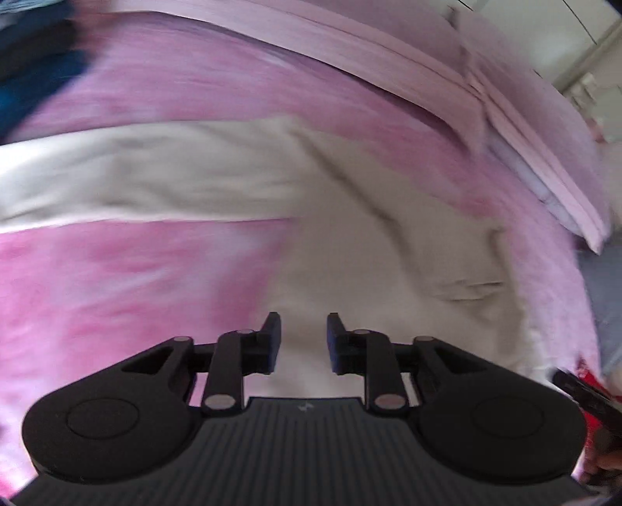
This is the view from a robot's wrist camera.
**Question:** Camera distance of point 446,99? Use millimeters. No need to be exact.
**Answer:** Estimated at 402 mm.

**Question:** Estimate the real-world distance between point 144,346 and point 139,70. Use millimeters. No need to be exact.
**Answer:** The distance is about 336 mm.

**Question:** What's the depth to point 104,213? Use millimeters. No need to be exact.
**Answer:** 192 mm.

